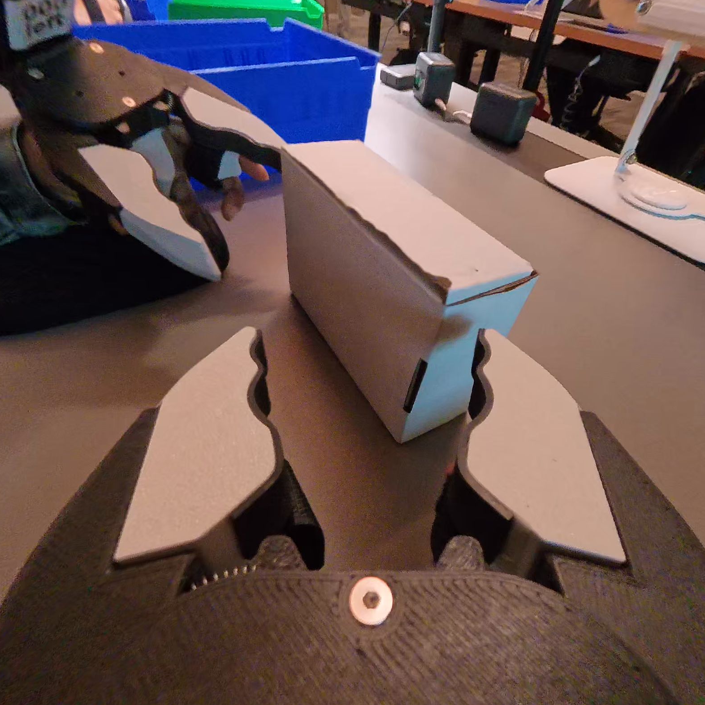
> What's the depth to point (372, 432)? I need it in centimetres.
21.2
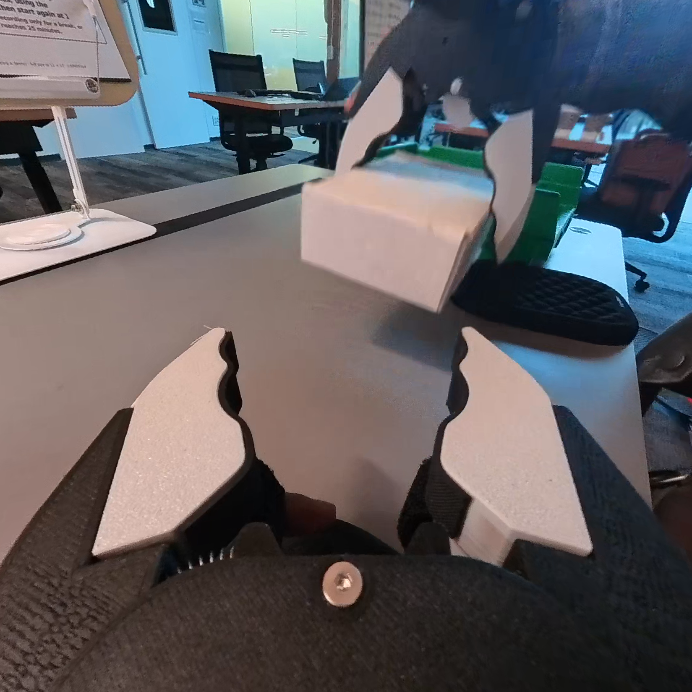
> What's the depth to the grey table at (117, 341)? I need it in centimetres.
28.6
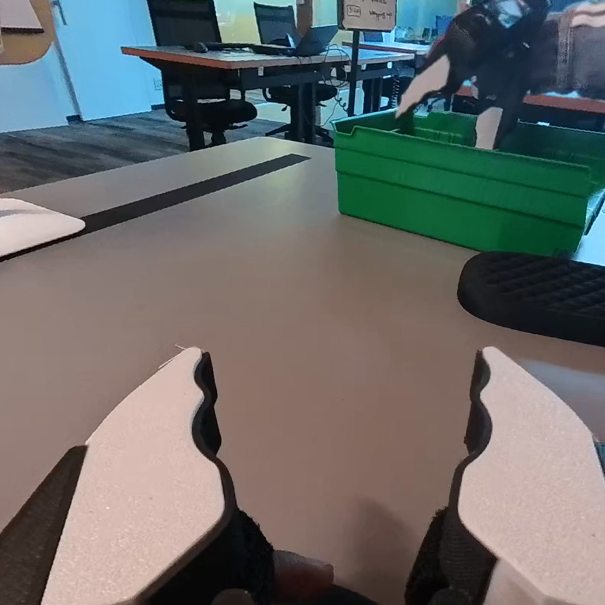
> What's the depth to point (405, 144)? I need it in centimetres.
46.8
